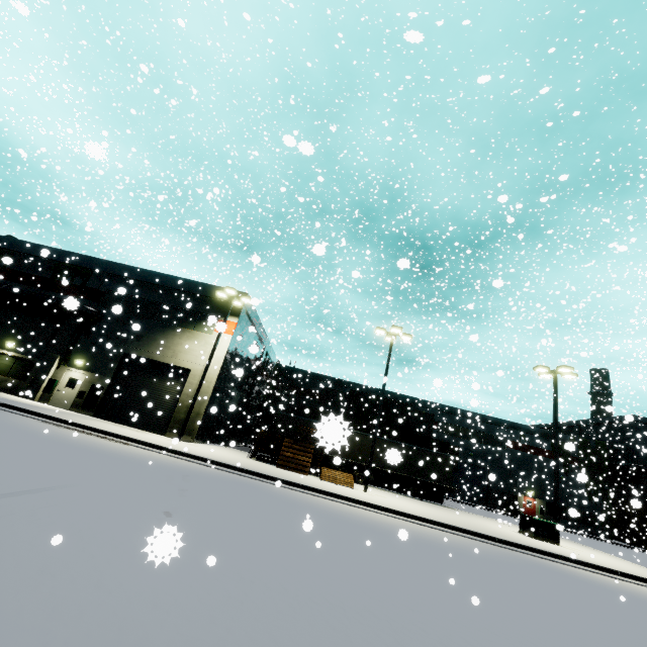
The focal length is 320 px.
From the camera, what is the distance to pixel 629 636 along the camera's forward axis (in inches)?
251

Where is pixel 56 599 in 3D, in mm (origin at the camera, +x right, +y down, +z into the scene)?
(-2520, 2606, 3049)

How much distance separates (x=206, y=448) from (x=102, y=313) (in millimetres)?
13023

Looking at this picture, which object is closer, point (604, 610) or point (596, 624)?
point (596, 624)

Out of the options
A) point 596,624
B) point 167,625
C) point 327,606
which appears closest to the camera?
point 167,625

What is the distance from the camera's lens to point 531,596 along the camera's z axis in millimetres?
7309

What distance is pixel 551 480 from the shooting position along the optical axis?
1594 inches

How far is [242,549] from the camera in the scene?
5555 mm

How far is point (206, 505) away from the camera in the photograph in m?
7.72

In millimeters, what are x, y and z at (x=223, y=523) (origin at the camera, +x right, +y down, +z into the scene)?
(-2074, 4159, 6738)

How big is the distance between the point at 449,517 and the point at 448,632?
47.6 ft

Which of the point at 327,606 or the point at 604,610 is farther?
the point at 604,610

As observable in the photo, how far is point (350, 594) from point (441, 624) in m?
1.34

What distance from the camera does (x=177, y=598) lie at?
11.6ft

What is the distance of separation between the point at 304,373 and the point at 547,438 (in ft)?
108

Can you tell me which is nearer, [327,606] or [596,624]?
[327,606]

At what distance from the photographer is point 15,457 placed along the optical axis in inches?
298

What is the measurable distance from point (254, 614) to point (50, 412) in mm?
18050

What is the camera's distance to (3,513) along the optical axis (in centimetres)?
455

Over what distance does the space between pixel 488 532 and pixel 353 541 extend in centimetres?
1050

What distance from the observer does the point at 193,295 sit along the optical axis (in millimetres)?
24469

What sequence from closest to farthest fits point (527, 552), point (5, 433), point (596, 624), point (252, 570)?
point (252, 570) < point (596, 624) < point (5, 433) < point (527, 552)

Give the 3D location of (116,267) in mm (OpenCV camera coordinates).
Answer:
(-15917, -4320, 24906)
